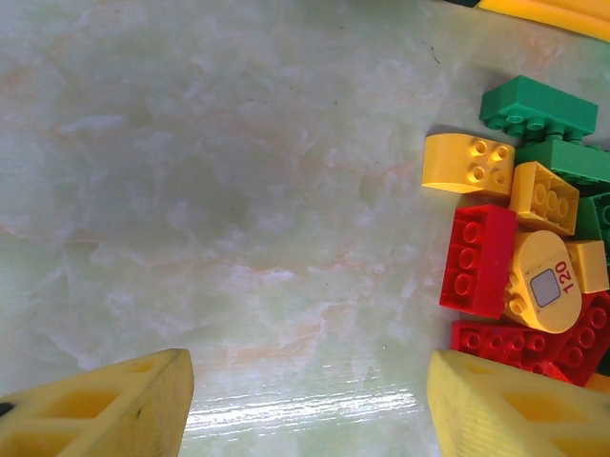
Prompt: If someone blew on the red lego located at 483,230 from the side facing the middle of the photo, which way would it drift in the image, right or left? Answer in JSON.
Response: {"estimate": "right"}

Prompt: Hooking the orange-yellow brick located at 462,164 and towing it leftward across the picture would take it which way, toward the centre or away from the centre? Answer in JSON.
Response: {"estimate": "toward the centre"}

